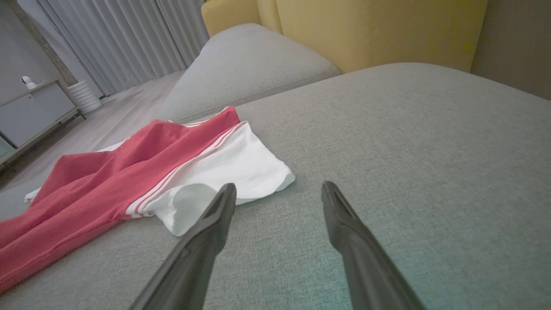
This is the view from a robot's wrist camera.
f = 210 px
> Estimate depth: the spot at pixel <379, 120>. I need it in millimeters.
227
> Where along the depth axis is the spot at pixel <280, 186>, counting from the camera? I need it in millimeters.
179
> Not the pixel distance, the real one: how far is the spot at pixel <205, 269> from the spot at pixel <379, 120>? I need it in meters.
0.224
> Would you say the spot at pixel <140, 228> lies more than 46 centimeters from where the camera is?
No
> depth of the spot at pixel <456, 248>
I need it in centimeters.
12.1
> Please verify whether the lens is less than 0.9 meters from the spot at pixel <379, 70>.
Yes
